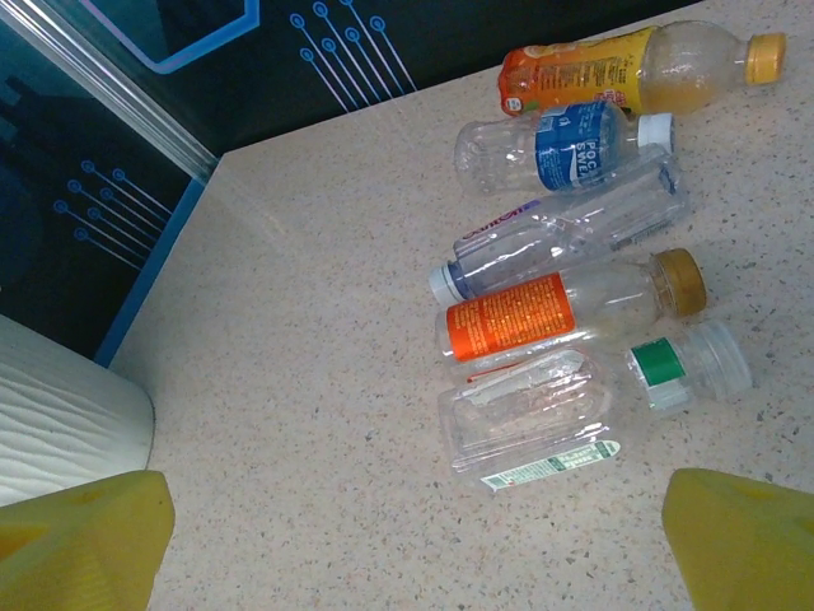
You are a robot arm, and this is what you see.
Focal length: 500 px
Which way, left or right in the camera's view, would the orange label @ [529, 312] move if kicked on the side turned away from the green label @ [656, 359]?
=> Right
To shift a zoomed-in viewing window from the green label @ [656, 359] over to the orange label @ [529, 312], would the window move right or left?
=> Left
